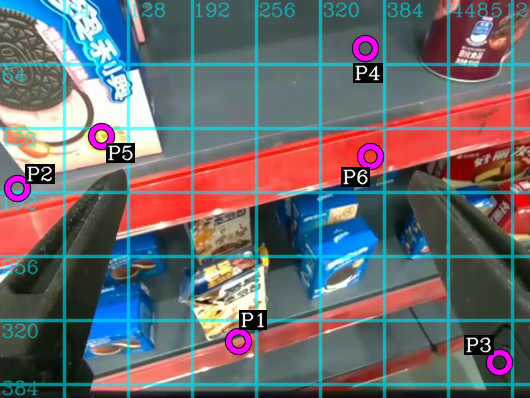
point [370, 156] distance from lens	0.28 meters
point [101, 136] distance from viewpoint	0.22 meters
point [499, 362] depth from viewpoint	0.09 meters
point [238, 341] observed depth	0.56 meters
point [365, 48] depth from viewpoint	0.33 meters
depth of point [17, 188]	0.22 meters
